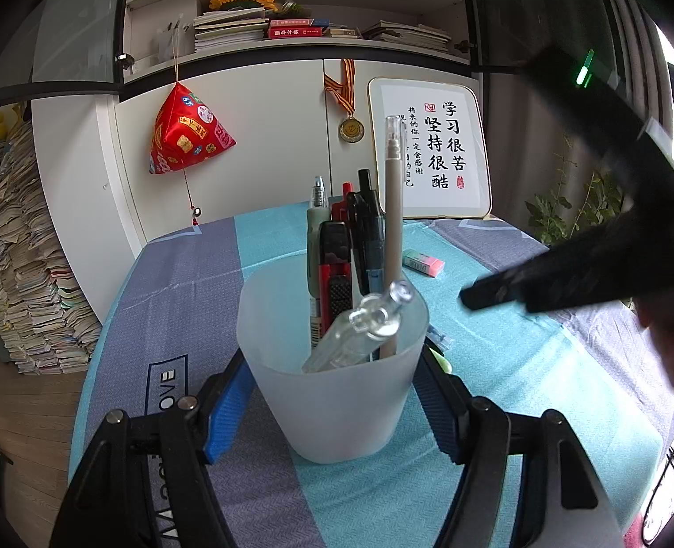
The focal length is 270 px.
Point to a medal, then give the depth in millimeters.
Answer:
[350, 128], 611 millimeters

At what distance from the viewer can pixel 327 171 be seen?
660 millimetres

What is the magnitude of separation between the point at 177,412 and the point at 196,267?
0.276 m

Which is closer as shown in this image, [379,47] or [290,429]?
[290,429]

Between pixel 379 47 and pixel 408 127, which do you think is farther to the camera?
pixel 379 47

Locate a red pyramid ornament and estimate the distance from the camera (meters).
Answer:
[188, 132], 0.394 meters

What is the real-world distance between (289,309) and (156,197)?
24.44 inches

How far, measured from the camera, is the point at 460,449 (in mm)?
60

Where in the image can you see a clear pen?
(358, 335)

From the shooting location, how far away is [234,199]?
0.617m

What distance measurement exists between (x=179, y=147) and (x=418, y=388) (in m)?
0.517

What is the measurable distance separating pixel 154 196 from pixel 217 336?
1.758ft

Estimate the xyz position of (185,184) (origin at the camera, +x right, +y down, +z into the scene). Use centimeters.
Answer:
(-36.1, -21.5, 55.3)

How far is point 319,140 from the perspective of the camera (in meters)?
0.611

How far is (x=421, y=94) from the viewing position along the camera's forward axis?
0.355m

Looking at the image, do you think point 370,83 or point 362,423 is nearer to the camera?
point 362,423

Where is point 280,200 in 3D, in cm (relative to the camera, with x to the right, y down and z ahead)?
(-14.2, -18.7, 65.9)

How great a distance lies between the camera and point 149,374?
171 mm

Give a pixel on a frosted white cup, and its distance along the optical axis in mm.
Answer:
[336,402], 84 mm

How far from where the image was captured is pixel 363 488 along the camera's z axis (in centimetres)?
10.9

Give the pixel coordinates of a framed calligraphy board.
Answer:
(429,150)

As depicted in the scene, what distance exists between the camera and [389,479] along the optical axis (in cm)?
11.2
